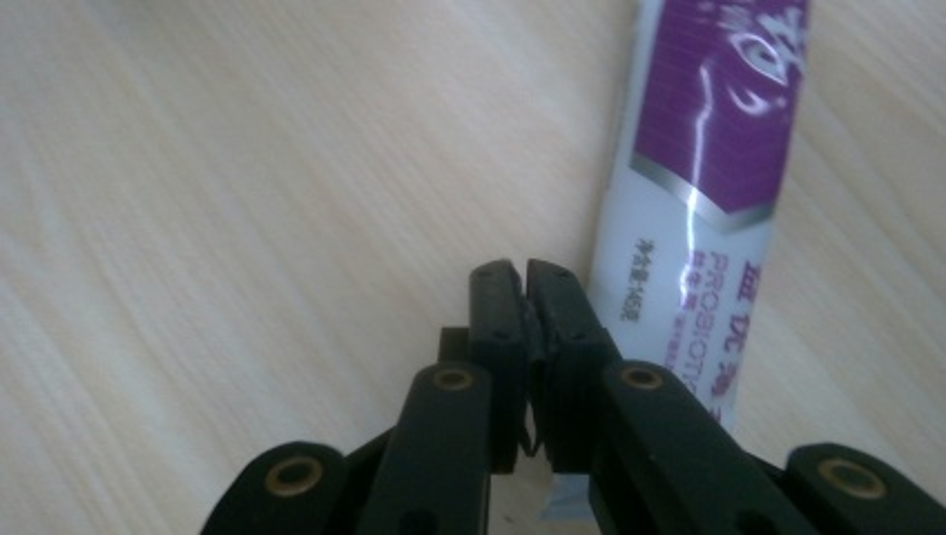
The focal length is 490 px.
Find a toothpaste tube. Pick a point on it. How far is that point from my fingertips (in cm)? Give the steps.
Where the fingertips would meet: pixel (510, 295), depth ≈ 11.2 cm
Toothpaste tube: pixel (683, 226), depth ≈ 11.0 cm
Ahead = object depth − fingertip depth = 11.0 − 11.2 = -0.2 cm
Right of the fingertips ≈ 3.9 cm
Down from the fingertips ≈ -1.6 cm
Distance = √(ahead² + right² + down²) = √((-0.2)² + 3.9² + (-1.6)²) = 4.2 cm
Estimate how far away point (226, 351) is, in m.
0.128
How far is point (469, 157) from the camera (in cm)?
12.8
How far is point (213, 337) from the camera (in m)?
0.128
